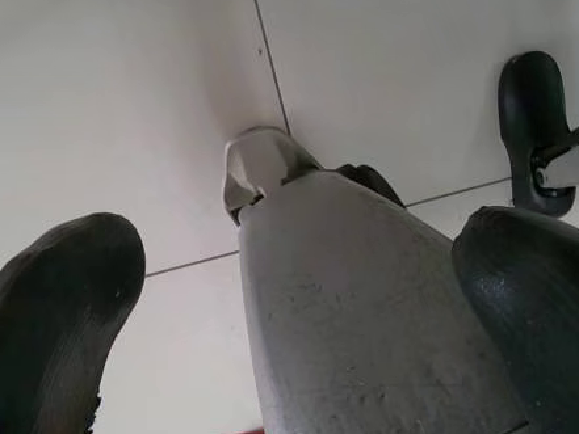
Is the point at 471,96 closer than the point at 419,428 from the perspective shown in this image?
No

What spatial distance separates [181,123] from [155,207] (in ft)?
0.339

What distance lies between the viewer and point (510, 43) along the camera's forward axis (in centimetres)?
62.2

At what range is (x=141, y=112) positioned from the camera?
1.974 feet

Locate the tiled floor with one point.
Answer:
(67, 26)

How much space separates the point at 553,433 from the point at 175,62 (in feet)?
1.906

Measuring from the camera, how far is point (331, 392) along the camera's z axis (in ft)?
0.358

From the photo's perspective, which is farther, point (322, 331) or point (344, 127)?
point (344, 127)

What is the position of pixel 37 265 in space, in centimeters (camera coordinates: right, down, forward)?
(-3.7, 0.7, 7.6)

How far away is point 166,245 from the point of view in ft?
2.070

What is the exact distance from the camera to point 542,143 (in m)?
0.618

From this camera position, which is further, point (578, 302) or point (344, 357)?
point (344, 357)

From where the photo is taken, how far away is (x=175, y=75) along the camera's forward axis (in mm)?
598

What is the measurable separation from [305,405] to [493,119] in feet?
1.960

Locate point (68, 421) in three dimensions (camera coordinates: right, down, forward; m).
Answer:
(-0.030, 0.028, 0.072)

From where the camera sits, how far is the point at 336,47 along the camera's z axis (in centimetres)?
60.8

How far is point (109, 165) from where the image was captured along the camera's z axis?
24.01 inches

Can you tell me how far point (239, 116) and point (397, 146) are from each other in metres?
0.187
